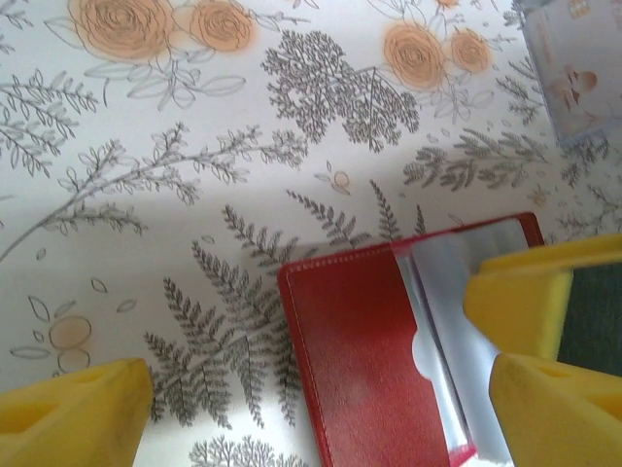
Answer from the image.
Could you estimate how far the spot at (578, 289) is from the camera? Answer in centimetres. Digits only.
9.9
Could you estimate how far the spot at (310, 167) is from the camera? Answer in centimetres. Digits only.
17.7
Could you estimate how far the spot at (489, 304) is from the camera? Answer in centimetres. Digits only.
12.2
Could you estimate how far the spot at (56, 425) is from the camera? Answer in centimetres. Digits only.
6.4
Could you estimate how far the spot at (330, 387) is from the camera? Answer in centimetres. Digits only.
14.8
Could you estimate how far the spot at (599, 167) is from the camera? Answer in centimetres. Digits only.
24.9
